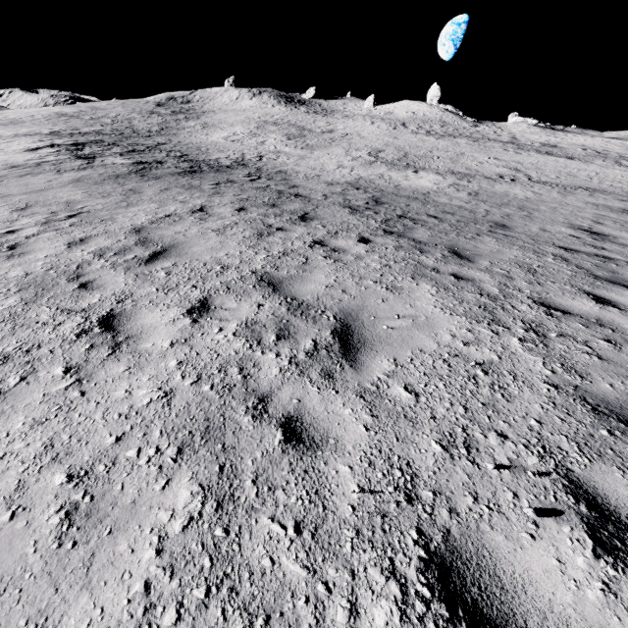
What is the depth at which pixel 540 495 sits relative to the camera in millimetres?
2035

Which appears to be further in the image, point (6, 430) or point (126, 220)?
point (126, 220)

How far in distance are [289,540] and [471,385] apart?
2055 millimetres

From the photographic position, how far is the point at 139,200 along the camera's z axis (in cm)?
958

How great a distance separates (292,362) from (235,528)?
1.55 metres

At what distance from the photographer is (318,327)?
3734 mm

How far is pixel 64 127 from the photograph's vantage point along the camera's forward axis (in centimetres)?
3334

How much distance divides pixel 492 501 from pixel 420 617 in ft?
2.72

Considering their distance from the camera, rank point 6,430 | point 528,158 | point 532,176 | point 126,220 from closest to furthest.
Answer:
point 6,430
point 126,220
point 532,176
point 528,158

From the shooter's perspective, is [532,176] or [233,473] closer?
[233,473]

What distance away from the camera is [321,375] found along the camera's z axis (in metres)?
3.01

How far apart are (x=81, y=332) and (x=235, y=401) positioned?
88.4 inches

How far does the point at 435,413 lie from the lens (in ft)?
8.61

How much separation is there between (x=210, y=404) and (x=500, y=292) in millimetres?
4421

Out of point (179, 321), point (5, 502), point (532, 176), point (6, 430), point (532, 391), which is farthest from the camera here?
point (532, 176)

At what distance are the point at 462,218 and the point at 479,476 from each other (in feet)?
30.9

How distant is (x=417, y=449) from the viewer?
7.61 feet

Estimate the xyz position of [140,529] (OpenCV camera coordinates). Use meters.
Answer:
(-1.01, 1.26, 1.84)

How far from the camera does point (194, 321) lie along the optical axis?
12.5ft

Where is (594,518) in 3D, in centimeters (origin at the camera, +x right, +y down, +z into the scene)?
(171, 125, 191)

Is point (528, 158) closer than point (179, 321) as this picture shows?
No

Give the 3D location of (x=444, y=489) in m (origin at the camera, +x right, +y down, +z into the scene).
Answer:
(0.86, 1.15, 2.07)

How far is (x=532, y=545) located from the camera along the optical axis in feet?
5.87
